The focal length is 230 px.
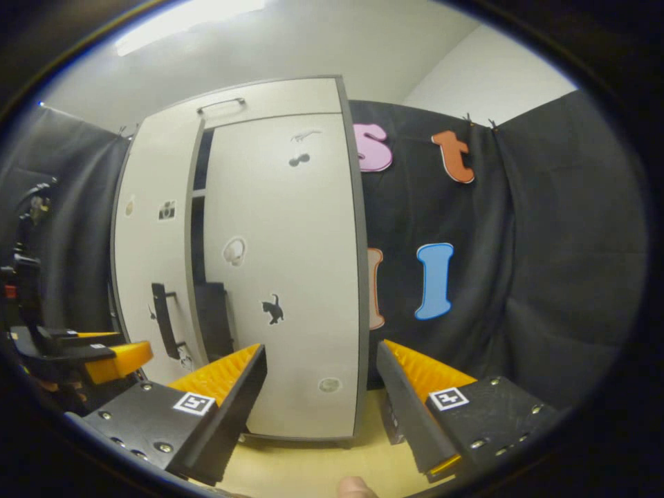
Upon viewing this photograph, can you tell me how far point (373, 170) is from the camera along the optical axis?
72.0 centimetres

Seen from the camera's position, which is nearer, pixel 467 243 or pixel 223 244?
pixel 223 244

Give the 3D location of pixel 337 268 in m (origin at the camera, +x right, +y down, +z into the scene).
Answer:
(0.009, 0.033, 0.331)

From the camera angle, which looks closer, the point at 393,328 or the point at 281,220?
the point at 281,220

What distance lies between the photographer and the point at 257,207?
331 mm

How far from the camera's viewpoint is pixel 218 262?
1.061 ft

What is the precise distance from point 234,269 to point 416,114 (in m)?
0.957

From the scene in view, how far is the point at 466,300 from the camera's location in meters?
0.725

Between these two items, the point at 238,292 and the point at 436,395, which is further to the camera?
the point at 238,292

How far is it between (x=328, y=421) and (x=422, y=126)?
3.661ft

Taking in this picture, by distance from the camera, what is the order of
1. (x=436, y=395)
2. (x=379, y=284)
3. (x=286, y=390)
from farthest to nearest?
(x=379, y=284)
(x=286, y=390)
(x=436, y=395)

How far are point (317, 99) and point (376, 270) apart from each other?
23.07 inches

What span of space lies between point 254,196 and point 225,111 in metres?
0.249

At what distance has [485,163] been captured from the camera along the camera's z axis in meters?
0.728

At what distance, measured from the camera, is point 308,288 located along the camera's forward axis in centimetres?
32.7

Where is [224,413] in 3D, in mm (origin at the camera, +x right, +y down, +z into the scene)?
(-43, 77, 59)

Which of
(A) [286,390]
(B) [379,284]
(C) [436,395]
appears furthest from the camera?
(B) [379,284]

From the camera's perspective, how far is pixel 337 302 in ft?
1.076

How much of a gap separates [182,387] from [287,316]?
25.6 cm

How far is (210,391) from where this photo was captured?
0.074 m

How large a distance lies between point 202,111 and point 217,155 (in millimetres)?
165

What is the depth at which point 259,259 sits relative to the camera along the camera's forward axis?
0.326 meters

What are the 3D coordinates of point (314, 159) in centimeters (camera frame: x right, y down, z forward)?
(-2.7, -16.8, 33.9)
